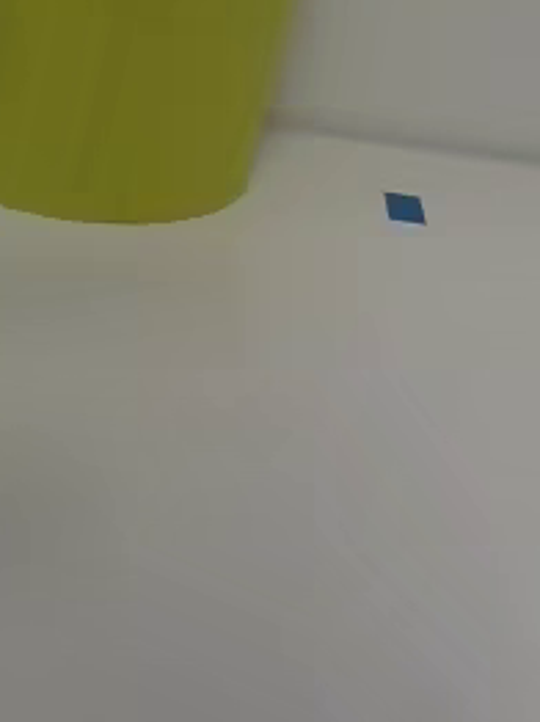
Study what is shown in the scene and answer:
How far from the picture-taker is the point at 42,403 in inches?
13.64

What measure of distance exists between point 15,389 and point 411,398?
136mm

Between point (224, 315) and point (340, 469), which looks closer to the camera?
point (340, 469)

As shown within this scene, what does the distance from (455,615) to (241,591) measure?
0.056 meters

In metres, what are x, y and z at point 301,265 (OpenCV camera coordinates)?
(0.013, -0.042, 0.465)

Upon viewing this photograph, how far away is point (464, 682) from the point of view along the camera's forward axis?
27.5 centimetres

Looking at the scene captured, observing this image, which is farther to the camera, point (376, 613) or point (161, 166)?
point (161, 166)

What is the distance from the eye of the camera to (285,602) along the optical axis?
0.948 feet

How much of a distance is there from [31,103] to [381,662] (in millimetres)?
274

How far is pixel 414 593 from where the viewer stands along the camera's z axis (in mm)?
299

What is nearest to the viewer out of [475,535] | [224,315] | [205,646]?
[205,646]

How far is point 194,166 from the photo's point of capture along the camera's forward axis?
0.474m

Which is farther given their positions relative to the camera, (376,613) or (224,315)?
(224,315)

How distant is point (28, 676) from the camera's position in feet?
0.836

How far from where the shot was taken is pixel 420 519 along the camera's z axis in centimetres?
32.7

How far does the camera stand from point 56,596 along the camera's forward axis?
27.7 centimetres

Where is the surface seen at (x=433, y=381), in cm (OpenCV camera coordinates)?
(5.9, 0.6, 39.8)

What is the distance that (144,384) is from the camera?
0.365 meters

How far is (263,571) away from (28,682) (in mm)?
69

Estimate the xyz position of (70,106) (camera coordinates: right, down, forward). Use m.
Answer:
(-0.083, -0.106, 0.438)

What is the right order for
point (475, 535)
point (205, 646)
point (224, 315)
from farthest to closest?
point (224, 315) > point (475, 535) > point (205, 646)

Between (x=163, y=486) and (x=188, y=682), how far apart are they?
72mm

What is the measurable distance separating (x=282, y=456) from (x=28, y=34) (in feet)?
0.675
